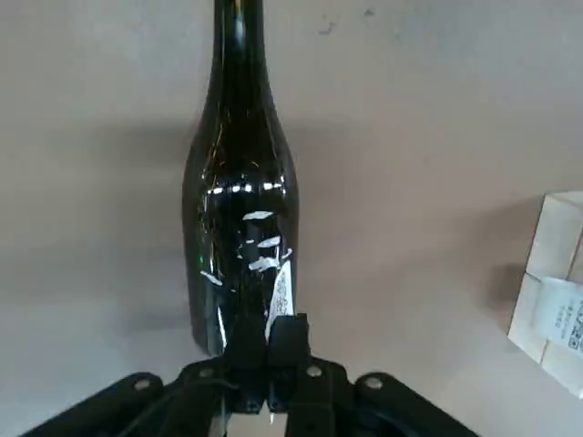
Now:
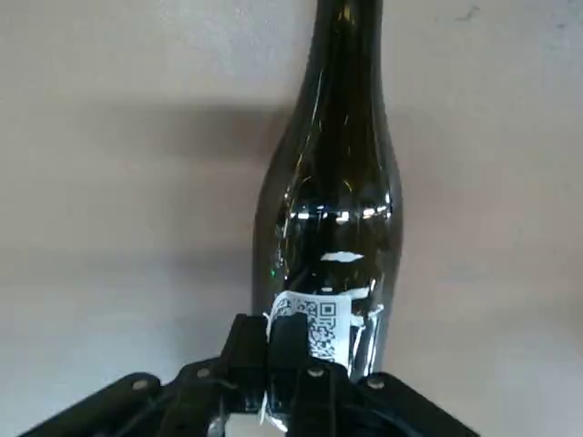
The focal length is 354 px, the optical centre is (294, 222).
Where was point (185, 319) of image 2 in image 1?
[128, 309]
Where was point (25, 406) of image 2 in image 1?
out of view
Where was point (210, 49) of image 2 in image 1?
[126, 79]
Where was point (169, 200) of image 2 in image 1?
[104, 205]
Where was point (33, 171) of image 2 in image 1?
out of view
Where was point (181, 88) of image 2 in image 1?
[105, 111]
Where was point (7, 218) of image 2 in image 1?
out of view
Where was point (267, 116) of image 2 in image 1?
[180, 130]
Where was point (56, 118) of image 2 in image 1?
out of view
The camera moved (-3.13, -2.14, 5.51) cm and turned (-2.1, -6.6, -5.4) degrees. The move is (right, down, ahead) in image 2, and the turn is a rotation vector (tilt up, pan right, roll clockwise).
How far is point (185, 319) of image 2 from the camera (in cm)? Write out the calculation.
Same point in image 1: (128, 309)
Lens distortion: small
Corrected for the turn = (128, 309) rotated by (2.1, 6.6, 5.4) degrees = (170, 278)
Parallax in y = 278 - 319 = -41 px
Pixels from centre = 278 - 222 = 56 px
Depth = (focal length * move down - pixels from centre * move ahead) / parallax = (354 * (-2.14) - 56 * 5.51) / (-41) = (-757.56 - 308.56) / (-41) = -1066.12 / (-41) = 26.0 cm
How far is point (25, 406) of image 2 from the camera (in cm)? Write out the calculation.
Same point in image 1: out of view, so can't triangulate
Estimated depth: about 28.6 cm
